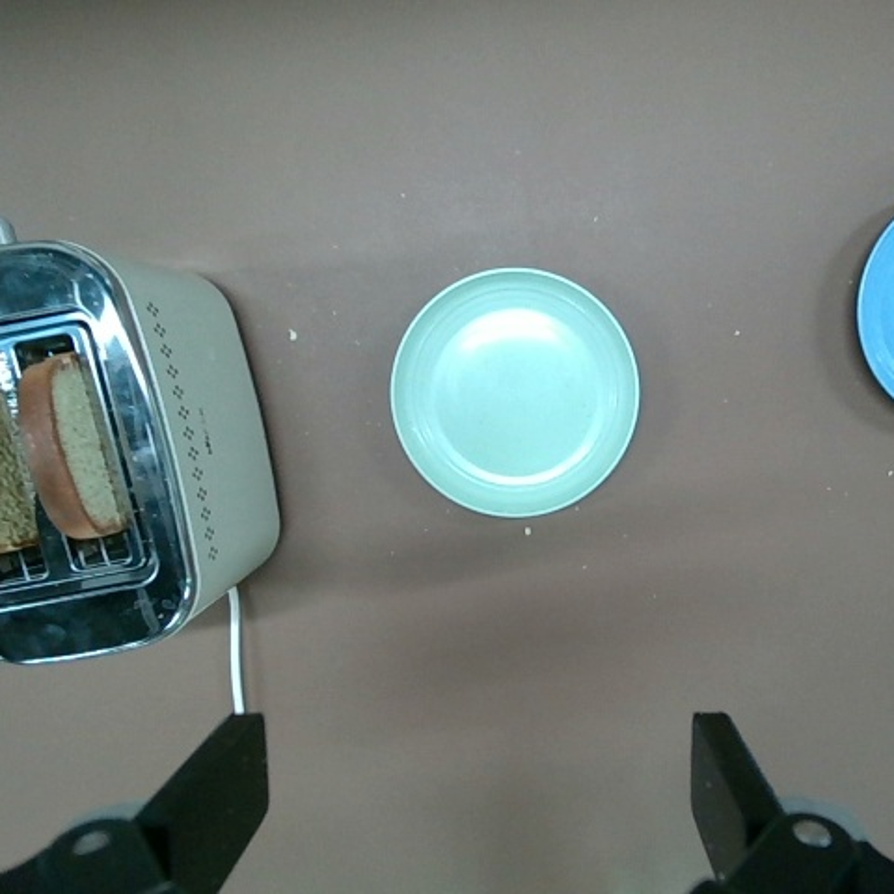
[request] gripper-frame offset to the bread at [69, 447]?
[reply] left by 24.0 cm; up by 4.6 cm; forward by 23.1 cm
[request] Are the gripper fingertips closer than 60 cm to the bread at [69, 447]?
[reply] yes
